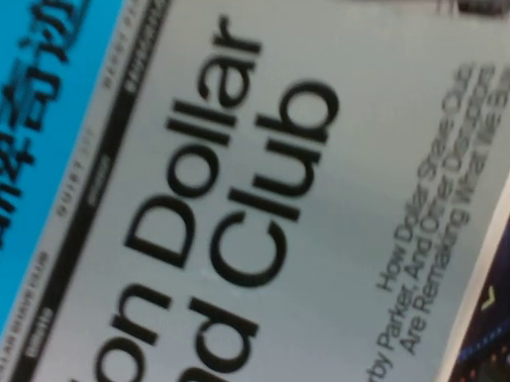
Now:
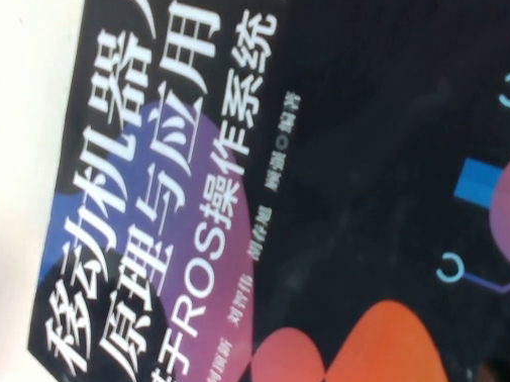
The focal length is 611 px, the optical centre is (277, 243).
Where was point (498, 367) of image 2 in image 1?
on the gripper
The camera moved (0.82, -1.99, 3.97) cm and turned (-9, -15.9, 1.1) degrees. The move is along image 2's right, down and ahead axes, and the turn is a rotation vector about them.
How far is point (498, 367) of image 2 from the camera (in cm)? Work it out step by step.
Match in image 1: it moves with the camera, so can't triangulate
Depth ≈ 11.3 cm
